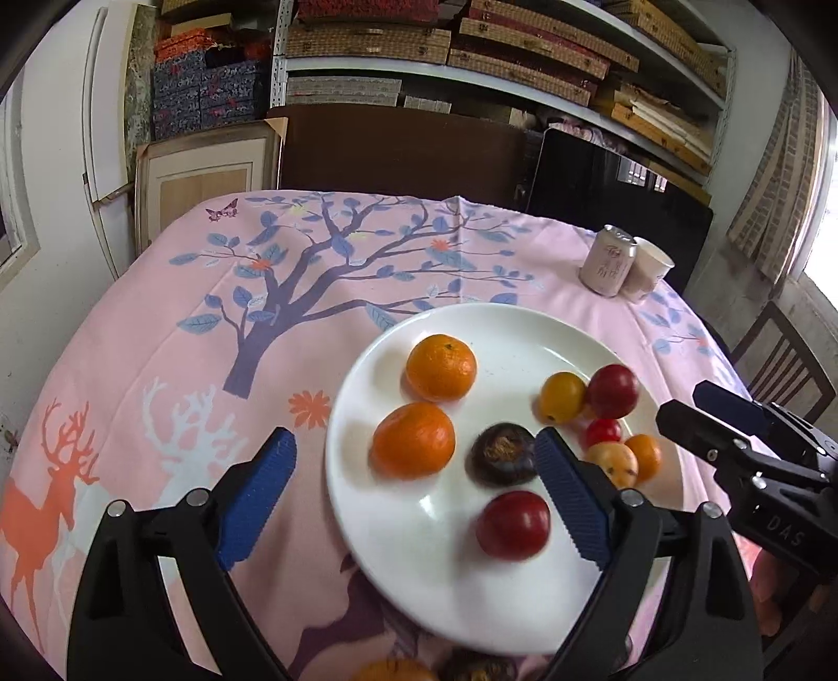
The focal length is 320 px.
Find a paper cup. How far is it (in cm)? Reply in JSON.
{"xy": [653, 263], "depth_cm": 34.8}
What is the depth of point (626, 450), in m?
0.167
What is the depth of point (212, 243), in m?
0.351
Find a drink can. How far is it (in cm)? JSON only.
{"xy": [606, 265], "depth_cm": 37.2}
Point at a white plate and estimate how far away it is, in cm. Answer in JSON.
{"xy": [408, 535], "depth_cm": 15.3}
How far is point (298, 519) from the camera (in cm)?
15.5
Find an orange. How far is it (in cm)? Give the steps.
Pixel: (414, 440)
Endpoints: (372, 441), (454, 441)
Apparent span = 454 - 372 = 82 px
Real span: about 4.4 cm
Distance = focal length * real span / apparent span = 320 * 4.4 / 82 = 17.2 cm
